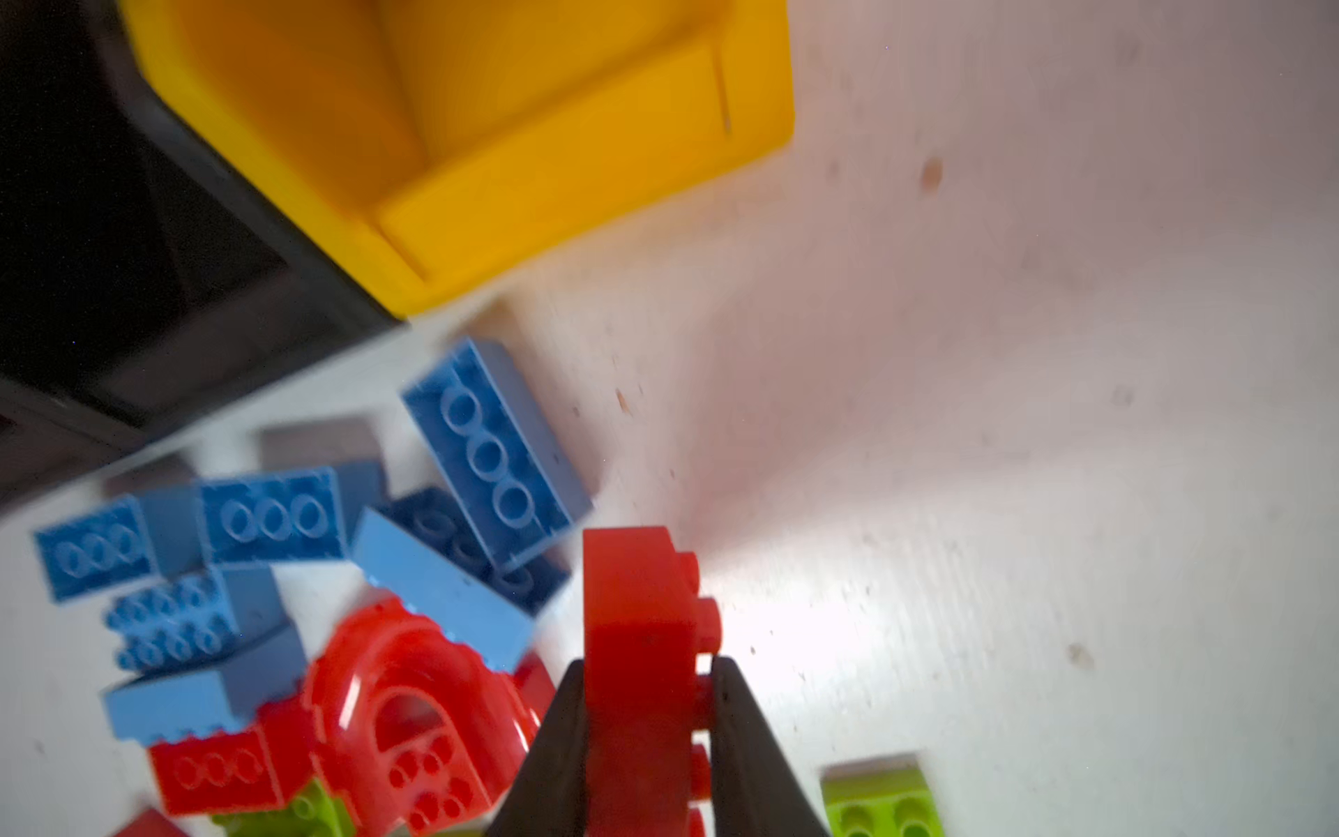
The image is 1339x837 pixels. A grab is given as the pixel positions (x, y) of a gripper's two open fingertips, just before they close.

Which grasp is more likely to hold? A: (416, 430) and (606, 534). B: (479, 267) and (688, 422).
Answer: A

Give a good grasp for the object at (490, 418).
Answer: [[397, 476], [613, 519]]

